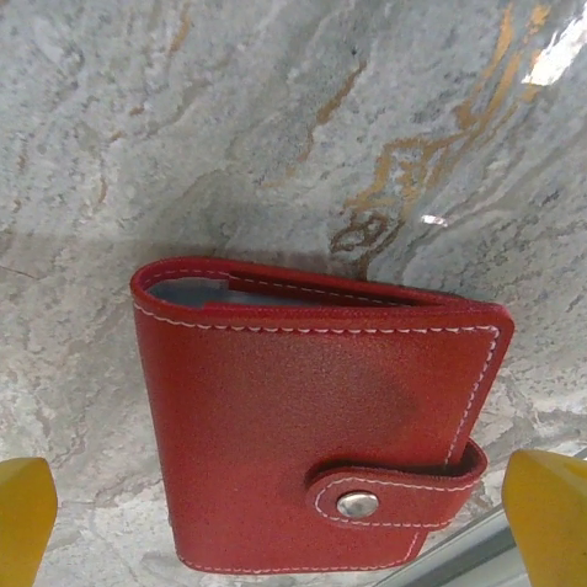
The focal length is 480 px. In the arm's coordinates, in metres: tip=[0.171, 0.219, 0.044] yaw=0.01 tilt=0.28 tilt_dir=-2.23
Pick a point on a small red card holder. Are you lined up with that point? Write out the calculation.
Small red card holder: at (315, 406)
Where the gripper would land: (288, 429)
Error right in the image ≈ 0.005 m
Error up in the image ≈ 0.006 m
Image right, in the arm's axes = (cos(yaw), sin(yaw)) = (cos(0.01), sin(0.01)) = (1.000, 0.010)
Image up, in the arm's axes = (-sin(yaw), cos(yaw)) = (-0.010, 1.000)
Move = error right · image right + error up · image up = 0.005 · (1.000, 0.010) + 0.006 · (-0.010, 1.000) = (0.005, 0.006) m
New position = tip + move = (0.171, 0.219) + (0.005, 0.006) = (0.176, 0.225) m
Length of the move = √(0.005² + 0.006²) = 0.008 m
Lined up (within 0.02 m)? 0.008 < 0.02, so yes
